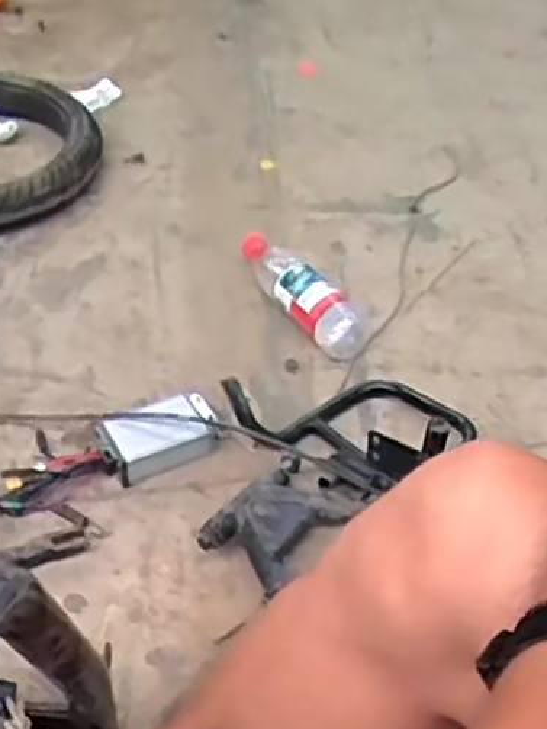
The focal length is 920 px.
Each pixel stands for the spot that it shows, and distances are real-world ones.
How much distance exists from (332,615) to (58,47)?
1199 mm

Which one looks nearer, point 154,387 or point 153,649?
point 153,649

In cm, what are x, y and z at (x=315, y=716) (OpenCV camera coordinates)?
(2.0, 16.7, 42.9)

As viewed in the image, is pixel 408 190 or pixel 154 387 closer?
pixel 154 387

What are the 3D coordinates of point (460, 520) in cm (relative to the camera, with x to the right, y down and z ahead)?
(7.3, 6.1, 35.6)

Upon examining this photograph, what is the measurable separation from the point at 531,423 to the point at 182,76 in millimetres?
733

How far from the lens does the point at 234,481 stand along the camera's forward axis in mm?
952

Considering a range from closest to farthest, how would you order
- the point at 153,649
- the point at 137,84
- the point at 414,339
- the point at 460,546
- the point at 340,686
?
the point at 460,546 < the point at 340,686 < the point at 153,649 < the point at 414,339 < the point at 137,84

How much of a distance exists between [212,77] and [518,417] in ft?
2.31

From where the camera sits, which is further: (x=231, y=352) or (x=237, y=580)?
(x=231, y=352)

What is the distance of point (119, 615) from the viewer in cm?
84.2

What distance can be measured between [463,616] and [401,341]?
73.7 cm

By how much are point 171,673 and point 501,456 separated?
52.7 centimetres

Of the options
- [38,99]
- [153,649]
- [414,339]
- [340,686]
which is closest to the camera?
[340,686]

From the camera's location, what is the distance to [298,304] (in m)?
1.05

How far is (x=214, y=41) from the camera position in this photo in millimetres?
1446

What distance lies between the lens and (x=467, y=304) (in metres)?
1.12

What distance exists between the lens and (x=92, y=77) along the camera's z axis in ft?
4.52

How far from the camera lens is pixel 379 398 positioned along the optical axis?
1.01m

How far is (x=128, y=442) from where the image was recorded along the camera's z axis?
0.94m

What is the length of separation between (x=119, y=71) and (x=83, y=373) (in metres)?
0.56

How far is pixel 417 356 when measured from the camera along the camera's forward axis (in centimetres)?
106.9

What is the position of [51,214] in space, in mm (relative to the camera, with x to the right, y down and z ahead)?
(-280, -189, 1174)
